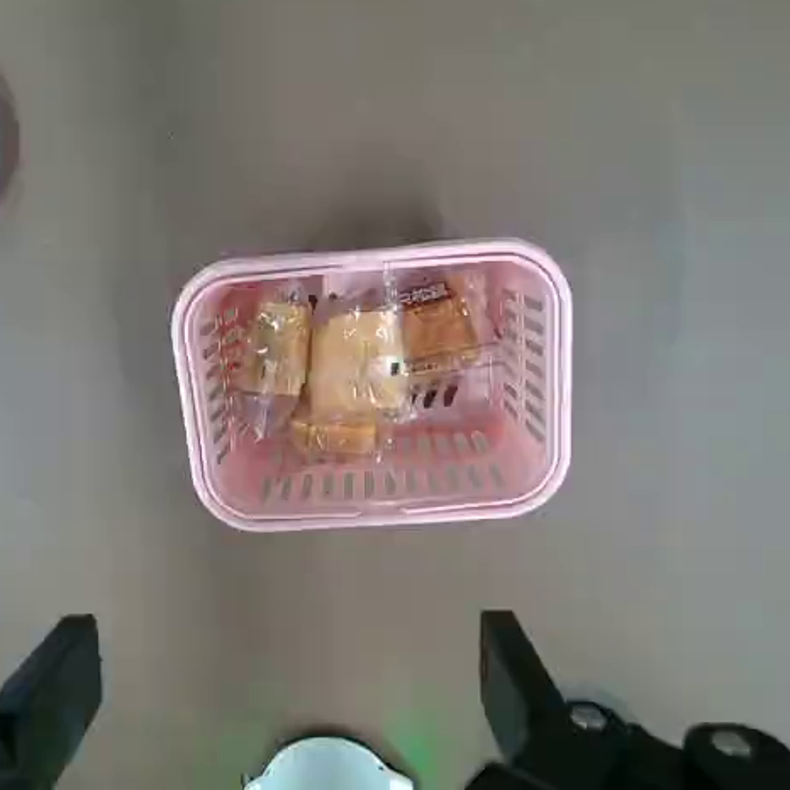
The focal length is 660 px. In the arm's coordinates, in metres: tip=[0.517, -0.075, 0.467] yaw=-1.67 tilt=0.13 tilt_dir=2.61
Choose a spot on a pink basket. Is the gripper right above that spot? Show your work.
Pink basket: pixel (485, 455)
Where the gripper would land: (346, 348)
Offset right in the picture ≈ 0.116 m
Offset up in the picture ≈ -0.098 m
Picture right, in the arm's axes = (cos(yaw), sin(yaw)) = (cos(-1.67), sin(-1.67)) = (-0.099, -0.995)
Picture up, in the arm's axes = (-sin(yaw), cos(yaw)) = (0.995, -0.099)
Move = offset right × picture right + offset up × picture up = 0.116 × (-0.099, -0.995) + (-0.098) × (0.995, -0.099) = (-0.109, -0.106) m
Target = tip + move = (0.517, -0.075) + (-0.109, -0.106) = (0.408, -0.181) m
Length of the move = √((-0.109)² + (-0.106)²) = 0.152 m
Lined up (within 0.02 m)? 0.152 ≥ 0.02, so no
